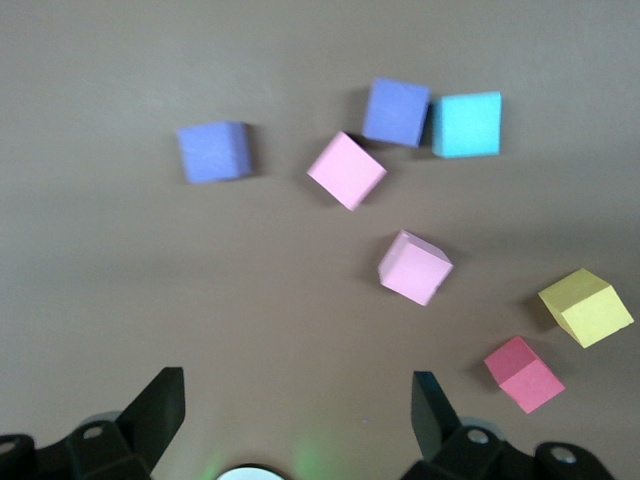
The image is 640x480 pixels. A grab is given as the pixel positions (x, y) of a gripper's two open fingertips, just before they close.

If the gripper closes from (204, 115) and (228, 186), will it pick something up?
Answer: Yes

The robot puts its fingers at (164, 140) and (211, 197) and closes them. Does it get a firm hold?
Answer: No

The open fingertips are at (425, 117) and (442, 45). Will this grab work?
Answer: No

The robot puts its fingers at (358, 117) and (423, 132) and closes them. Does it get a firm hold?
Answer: Yes

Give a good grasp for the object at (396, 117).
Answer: [[358, 107], [428, 120]]

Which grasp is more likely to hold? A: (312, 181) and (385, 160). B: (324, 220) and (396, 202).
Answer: A

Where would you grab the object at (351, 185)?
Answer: [[319, 144], [373, 192]]

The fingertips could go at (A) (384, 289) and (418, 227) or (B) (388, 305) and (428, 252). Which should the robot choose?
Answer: A

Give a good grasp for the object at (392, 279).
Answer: [[390, 291], [433, 236]]

